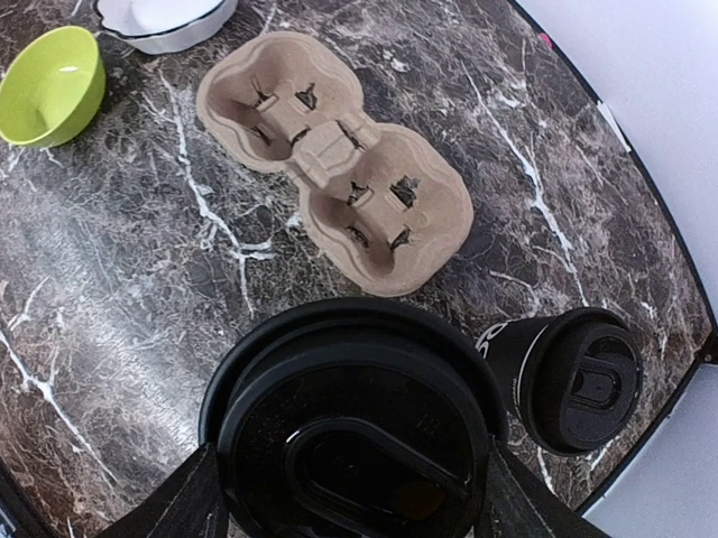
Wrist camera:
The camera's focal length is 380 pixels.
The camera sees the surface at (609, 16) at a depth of 25.8 cm.
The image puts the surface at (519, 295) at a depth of 29.8 cm.
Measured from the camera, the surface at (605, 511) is 32.2 cm away.
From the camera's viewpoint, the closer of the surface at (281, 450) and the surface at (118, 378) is the surface at (281, 450).
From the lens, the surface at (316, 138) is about 24.5 cm away.
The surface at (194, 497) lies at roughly 7.4 cm from the camera.
